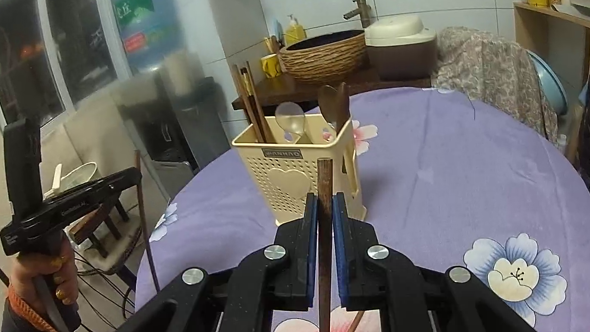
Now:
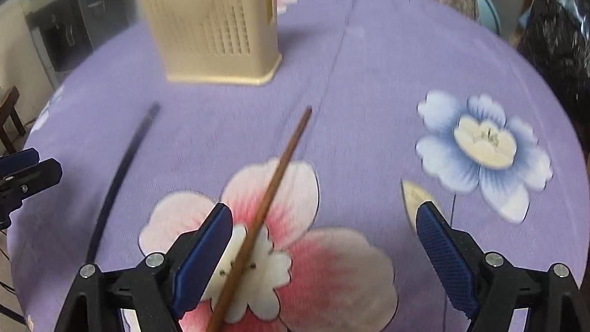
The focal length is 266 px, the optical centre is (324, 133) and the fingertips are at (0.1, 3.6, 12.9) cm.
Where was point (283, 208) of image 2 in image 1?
out of view
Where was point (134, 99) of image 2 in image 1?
[249, 236]
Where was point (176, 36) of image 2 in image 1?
[282, 202]
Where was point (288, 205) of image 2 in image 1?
out of view
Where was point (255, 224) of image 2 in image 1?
out of view
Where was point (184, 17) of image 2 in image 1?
[288, 193]
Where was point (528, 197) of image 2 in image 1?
[535, 322]
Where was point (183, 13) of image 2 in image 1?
[287, 191]
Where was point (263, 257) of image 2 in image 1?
out of view
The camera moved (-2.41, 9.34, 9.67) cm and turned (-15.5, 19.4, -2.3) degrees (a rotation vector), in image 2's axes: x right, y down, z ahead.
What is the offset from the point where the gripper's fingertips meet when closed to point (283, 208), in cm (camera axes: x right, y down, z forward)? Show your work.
Same point in image 1: out of view, so can't triangulate
Depth ≈ 16.3 cm
Right of the camera = (x − centre x) × depth ÷ focal length = (283 − 324) × 16.3 ÷ 266 = -2.5 cm
Down from the camera = (y − centre y) × depth ÷ focal length = (208 − 133) × 16.3 ÷ 266 = 4.6 cm
Offset = (right, down, depth) − fingertips = (-2.5, 4.6, 16.3) − (0.1, 3.6, 12.9) = (-2.6, 1.0, 3.4) cm
Between the fingers? no
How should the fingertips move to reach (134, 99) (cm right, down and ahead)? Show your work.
Same point in image 1: (249, 236)
Lens distortion: too large to triangulate
Depth ≈ 24.3 cm
Right of the camera ≈ -21.6 cm
Down from the camera ≈ -3.8 cm
Offset = (right, down, depth) − fingertips = (-21.6, -3.8, 24.3) − (0.1, 3.6, 12.9) = (-21.7, -7.4, 11.4) cm
Between the fingers? no
